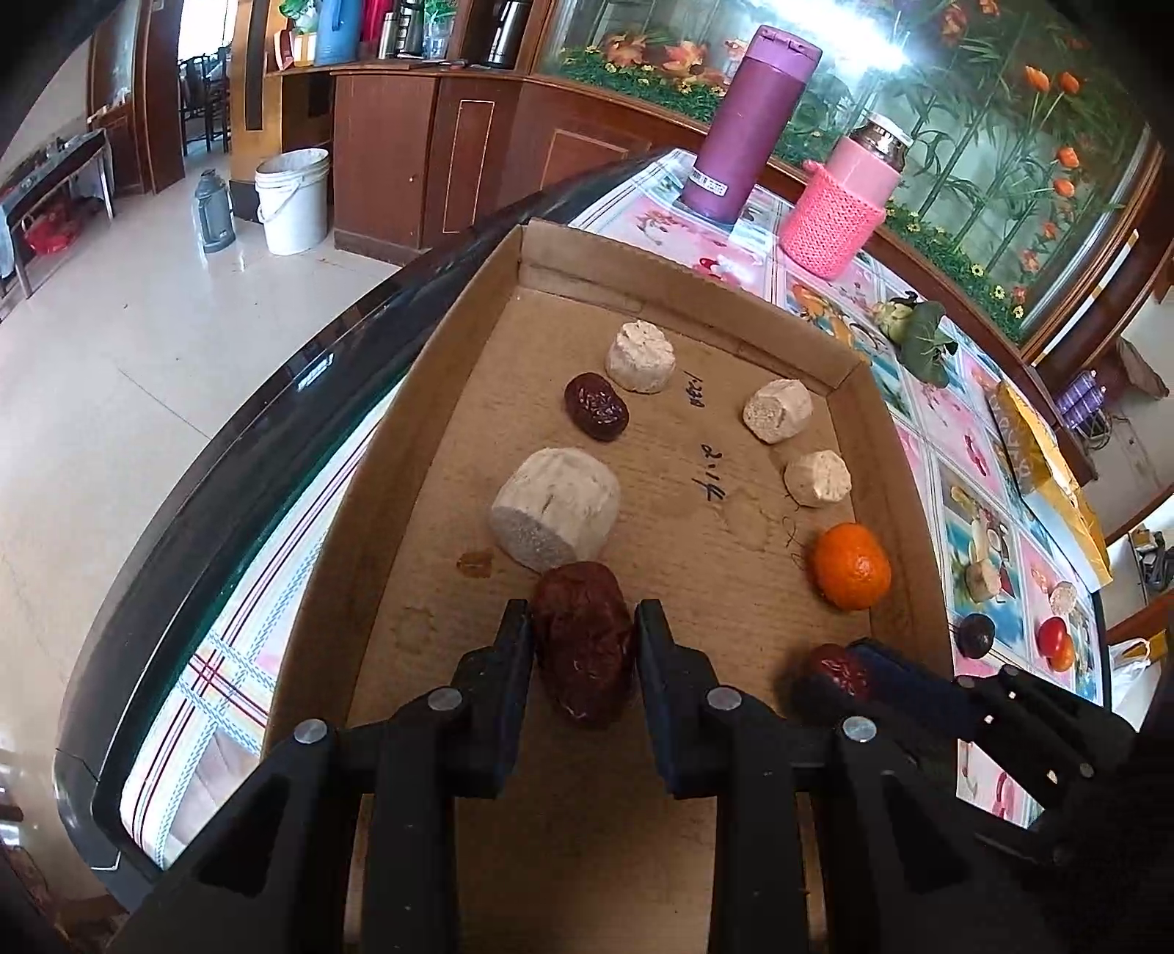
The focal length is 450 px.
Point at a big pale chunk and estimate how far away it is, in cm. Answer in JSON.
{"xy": [556, 508], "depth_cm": 11.8}
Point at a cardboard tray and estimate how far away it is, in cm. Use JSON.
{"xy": [837, 353], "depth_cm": 21.8}
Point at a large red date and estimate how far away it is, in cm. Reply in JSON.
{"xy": [585, 644], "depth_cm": 10.5}
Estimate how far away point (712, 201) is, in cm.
35.3
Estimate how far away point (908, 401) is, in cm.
29.5
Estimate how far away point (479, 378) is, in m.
0.177
